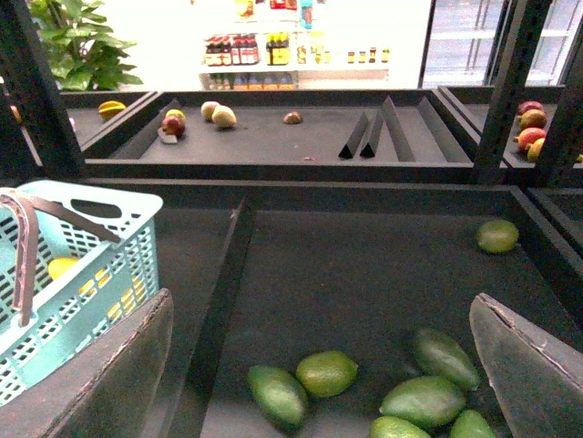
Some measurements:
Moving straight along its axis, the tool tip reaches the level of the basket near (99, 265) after 29 cm.
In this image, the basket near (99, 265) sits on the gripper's left.
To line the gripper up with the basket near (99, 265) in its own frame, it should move 25 cm to the left and 20 cm down.
